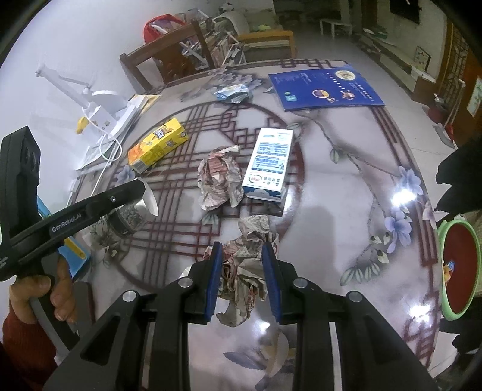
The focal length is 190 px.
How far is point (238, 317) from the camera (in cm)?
12.0
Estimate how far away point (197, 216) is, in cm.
27.3
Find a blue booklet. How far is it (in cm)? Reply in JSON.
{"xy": [333, 87], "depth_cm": 33.3}
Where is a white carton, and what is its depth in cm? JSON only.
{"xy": [263, 181], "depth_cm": 22.9}
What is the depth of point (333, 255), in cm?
20.5
